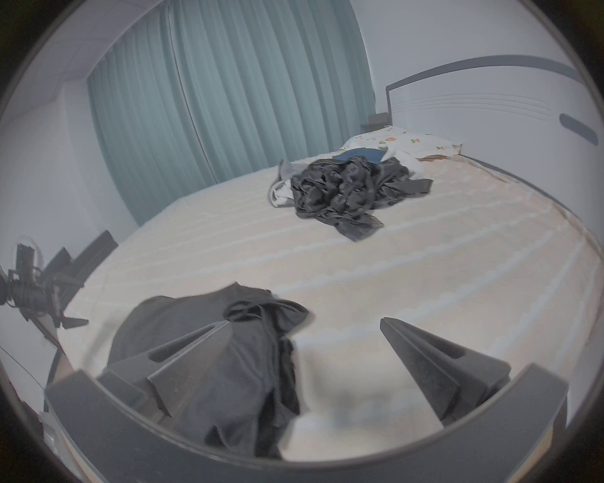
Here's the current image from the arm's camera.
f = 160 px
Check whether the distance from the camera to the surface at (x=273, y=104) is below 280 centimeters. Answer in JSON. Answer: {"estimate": true}
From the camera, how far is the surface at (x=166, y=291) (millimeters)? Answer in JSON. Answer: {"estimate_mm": 268}
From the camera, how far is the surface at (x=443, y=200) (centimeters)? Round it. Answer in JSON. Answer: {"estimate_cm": 29}
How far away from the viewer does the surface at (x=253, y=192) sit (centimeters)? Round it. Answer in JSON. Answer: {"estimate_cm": 66}
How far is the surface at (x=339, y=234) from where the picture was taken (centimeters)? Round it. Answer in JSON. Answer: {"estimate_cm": 29}
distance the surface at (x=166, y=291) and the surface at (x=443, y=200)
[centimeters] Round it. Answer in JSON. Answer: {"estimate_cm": 64}
